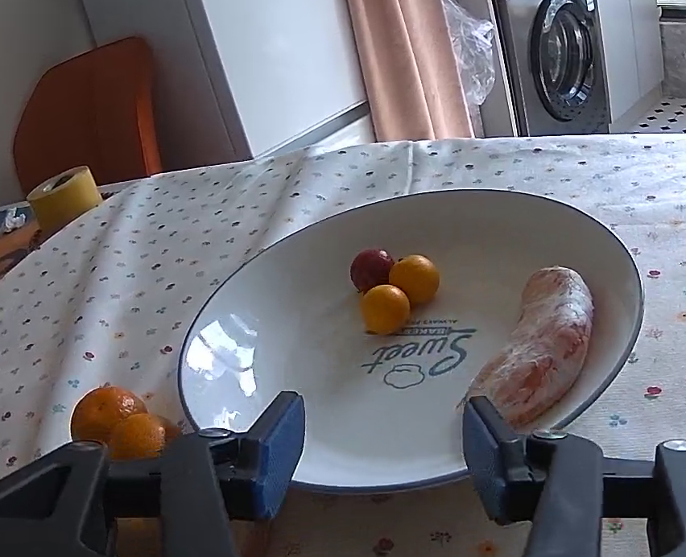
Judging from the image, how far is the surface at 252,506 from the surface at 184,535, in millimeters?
That's roughly 26 mm.
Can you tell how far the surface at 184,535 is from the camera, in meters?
The surface at 184,535 sits about 0.066 m away.
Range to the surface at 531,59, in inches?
Roughly 64.9 in from the viewpoint.
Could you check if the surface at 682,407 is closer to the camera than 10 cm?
No
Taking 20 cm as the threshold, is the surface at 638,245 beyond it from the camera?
Yes
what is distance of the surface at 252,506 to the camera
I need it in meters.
0.091 m from the camera.
